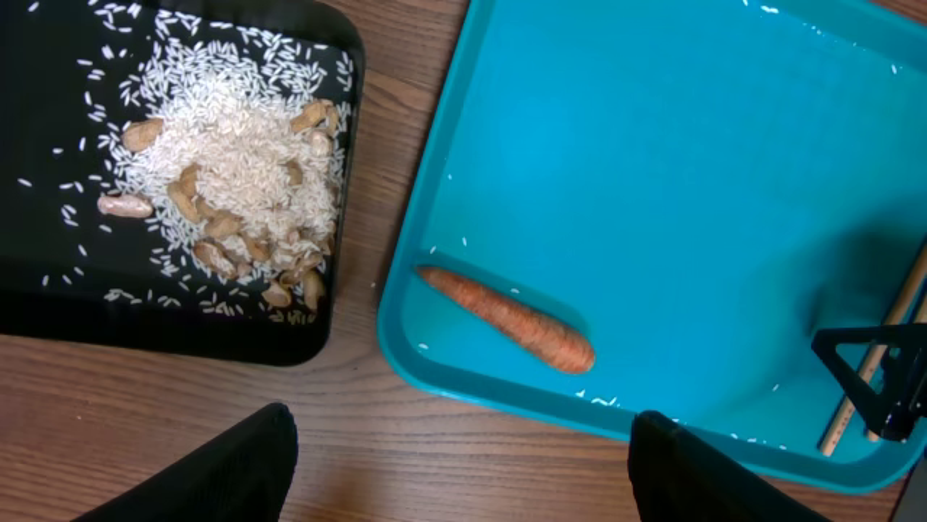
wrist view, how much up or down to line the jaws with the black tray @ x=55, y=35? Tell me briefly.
Jog 7.2 cm up.
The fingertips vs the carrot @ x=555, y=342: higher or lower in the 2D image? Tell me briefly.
In the 2D image, the fingertips appear lower than the carrot @ x=555, y=342.
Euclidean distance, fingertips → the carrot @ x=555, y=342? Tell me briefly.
20.1 cm, roughly.
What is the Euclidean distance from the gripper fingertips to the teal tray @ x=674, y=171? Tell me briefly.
roughly 25.7 cm
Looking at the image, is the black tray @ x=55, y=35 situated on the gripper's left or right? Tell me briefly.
Hmm, left.
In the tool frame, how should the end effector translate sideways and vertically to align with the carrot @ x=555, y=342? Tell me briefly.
You'd move 5.6 cm right and 9.8 cm down.
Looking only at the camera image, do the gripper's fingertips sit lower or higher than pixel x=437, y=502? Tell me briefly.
The gripper's fingertips are higher in the camera image.
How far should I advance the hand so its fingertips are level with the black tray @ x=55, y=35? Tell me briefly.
20.1 cm or so.
